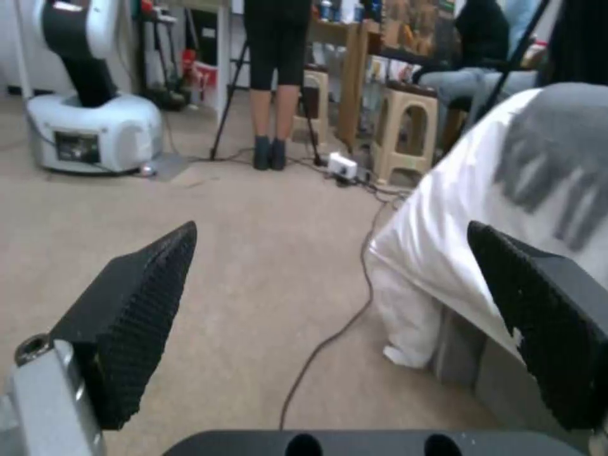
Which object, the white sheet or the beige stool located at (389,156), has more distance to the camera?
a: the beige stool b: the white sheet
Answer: a
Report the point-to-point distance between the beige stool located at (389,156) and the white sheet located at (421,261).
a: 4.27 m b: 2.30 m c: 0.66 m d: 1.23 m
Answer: d
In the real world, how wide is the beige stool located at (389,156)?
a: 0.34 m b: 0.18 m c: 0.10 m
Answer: a
